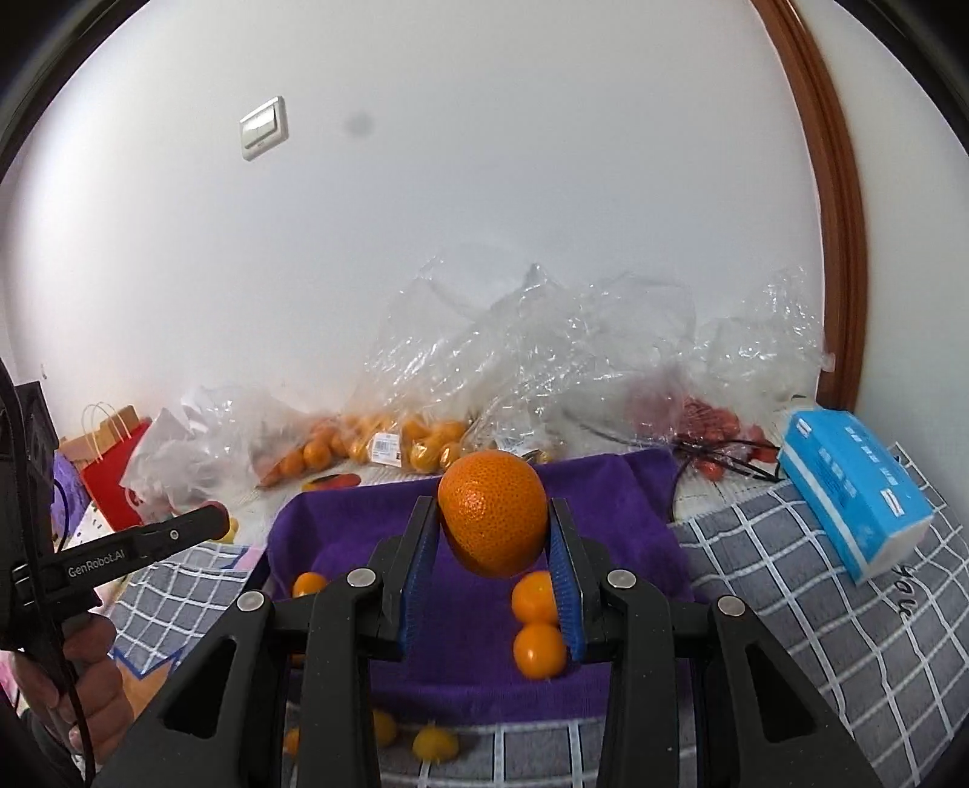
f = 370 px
From the image, the width of the large orange at pixel x=489, y=496 is estimated at 0.031 m.
Comparing the large orange at pixel x=489, y=496 and the towel at pixel x=459, y=674, the smaller distance from the camera belongs to the large orange.
distance from the large orange at pixel x=489, y=496 to the towel at pixel x=459, y=674 is roughly 0.168 m
